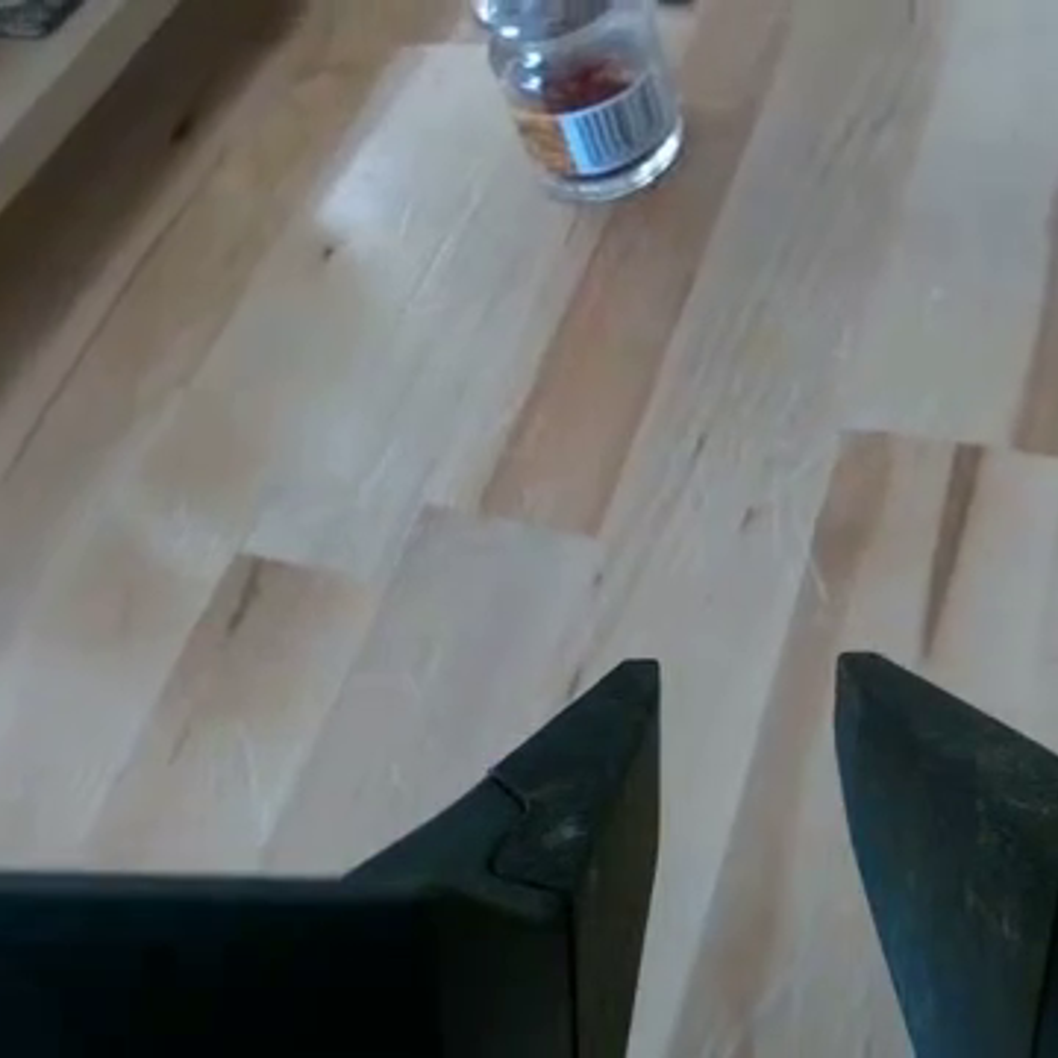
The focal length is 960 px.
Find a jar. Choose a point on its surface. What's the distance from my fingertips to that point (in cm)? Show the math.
Where the fingertips would meet: pixel (741, 702), depth ≈ 11.0 cm
Jar: pixel (577, 57), depth ≈ 21.8 cm
Ahead = object depth - fingertip depth = 21.8 - 11.0 = 10.8 cm
Right of the fingertips ≈ -2.8 cm
Down from the fingertips ≈ -12.9 cm
Total distance = sqrt(ahead^2 + right^2 + down^2) = sqrt(10.8^2 + (-2.8)^2 + (-12.9)^2) = 17.1 cm
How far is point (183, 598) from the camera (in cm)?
22.1
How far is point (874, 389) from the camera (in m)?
0.20
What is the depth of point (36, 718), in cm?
21.5
